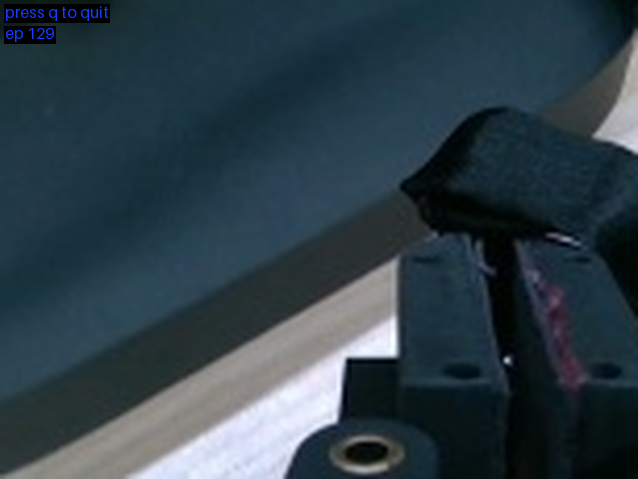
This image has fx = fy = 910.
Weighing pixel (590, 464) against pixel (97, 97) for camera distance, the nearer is pixel (590, 464).
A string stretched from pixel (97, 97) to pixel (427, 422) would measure 222 millimeters.
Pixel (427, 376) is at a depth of 78 millimeters.
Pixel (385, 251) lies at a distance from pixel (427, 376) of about 156 millimeters.
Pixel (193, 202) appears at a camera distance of 252 millimeters.
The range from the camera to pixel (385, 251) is 233 millimeters.
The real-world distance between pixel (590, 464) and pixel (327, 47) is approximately 226 millimeters.
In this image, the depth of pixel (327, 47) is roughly 287 millimeters.
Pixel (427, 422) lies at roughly 78 millimeters from the camera.
